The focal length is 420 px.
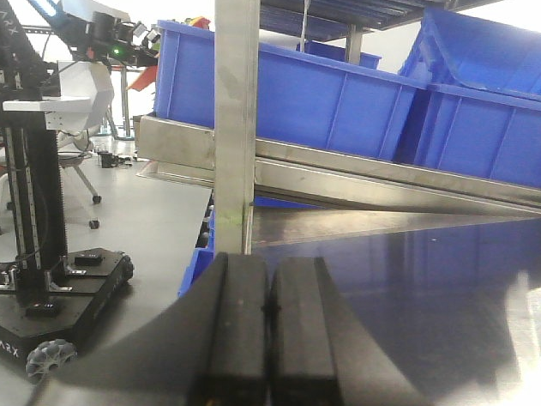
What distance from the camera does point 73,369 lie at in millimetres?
63

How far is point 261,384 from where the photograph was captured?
72 millimetres

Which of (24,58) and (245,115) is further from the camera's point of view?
(24,58)

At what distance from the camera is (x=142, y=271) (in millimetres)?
2017

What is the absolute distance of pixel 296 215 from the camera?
0.679m

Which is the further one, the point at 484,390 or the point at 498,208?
the point at 498,208

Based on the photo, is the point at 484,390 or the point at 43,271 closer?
the point at 484,390

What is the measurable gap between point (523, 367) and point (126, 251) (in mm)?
2094

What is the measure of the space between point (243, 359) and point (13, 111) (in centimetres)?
145.0

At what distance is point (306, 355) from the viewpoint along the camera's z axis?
7.5cm

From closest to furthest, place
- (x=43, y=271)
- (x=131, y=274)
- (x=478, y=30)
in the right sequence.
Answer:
(x=478, y=30) < (x=43, y=271) < (x=131, y=274)

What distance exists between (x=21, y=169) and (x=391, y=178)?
3.883 ft

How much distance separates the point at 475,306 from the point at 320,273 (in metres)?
0.365

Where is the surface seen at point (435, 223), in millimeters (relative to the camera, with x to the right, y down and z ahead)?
(256, 31, 673)

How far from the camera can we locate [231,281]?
0.100m

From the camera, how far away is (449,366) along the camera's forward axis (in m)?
0.325

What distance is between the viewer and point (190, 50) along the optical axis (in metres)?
0.690

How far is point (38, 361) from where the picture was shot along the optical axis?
1281 millimetres

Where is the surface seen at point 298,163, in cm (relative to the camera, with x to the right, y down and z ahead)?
(4.7, -6.6, 70.8)

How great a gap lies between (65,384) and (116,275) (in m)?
1.778

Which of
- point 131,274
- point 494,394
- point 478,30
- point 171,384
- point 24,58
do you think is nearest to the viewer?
point 171,384

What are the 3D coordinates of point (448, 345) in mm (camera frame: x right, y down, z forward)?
(142, 113, 349)

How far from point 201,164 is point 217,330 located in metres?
0.627
